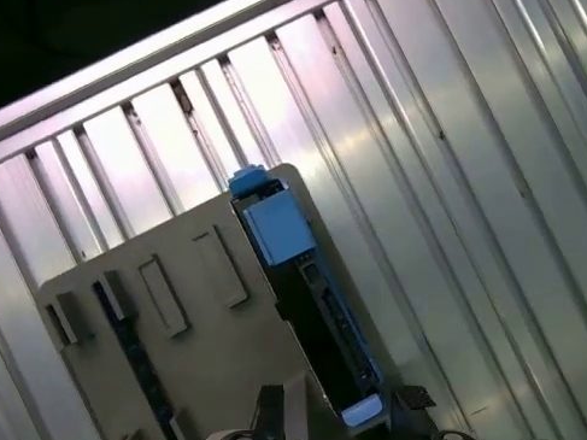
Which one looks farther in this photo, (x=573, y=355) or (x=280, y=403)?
(x=573, y=355)

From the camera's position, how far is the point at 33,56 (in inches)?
48.40

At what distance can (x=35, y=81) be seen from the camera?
1228mm

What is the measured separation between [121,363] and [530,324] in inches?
11.90

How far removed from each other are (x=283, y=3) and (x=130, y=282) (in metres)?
0.24

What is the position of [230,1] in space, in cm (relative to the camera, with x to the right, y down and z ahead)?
(-4.7, -16.4, 36.1)

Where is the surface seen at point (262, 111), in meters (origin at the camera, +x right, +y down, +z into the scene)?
(-0.023, -0.081, 0.359)

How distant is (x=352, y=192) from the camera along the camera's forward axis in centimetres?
36.0

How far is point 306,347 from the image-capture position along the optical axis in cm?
19.6

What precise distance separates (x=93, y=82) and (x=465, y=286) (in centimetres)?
31.6

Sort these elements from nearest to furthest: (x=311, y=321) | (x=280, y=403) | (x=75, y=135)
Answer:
(x=280, y=403), (x=311, y=321), (x=75, y=135)

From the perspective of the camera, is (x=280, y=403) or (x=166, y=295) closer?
(x=280, y=403)

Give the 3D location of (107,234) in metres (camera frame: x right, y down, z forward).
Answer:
(-0.137, 0.011, 0.358)

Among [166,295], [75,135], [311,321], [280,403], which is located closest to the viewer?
[280,403]

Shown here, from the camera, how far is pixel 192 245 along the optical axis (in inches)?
13.62

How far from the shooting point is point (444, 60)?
0.36 meters

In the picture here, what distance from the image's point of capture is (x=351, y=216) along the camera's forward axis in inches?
13.90

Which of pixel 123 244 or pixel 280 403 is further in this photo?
pixel 123 244

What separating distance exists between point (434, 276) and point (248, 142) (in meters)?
0.17

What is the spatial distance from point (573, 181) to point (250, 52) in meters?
0.26

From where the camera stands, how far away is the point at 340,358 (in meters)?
0.20

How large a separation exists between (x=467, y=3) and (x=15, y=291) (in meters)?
0.40

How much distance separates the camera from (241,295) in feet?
1.09
